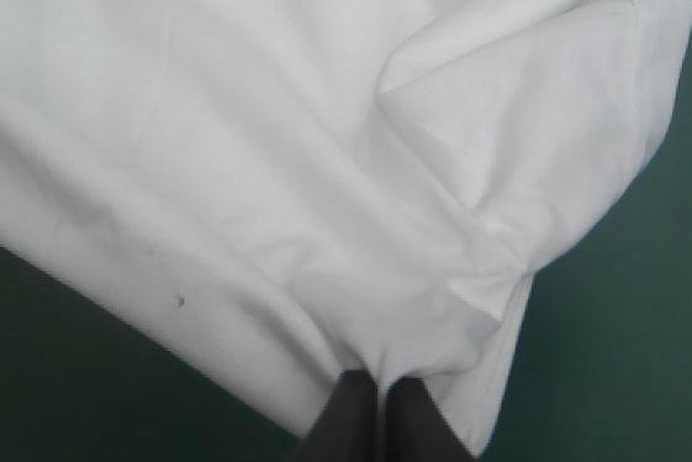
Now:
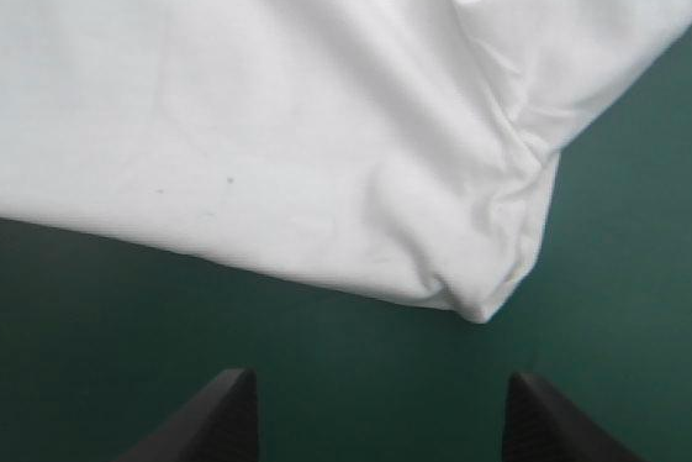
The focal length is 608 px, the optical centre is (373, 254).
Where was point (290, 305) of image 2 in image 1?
out of view
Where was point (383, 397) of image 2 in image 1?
out of view
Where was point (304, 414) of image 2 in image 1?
out of view
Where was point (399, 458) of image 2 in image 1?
out of view
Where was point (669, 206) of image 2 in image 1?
out of view
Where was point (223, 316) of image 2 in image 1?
out of view
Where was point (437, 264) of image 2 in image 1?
out of view
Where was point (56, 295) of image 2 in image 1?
out of view
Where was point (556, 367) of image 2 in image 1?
out of view
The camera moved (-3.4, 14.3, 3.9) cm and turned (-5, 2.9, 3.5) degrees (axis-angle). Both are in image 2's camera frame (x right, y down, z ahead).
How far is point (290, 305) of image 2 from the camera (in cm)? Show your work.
Same point in image 1: out of view, so can't triangulate
Depth by eye ≈ 24.4 cm
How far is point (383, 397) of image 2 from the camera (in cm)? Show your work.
Same point in image 1: out of view, so can't triangulate
Depth by eye ≈ 24.4 cm
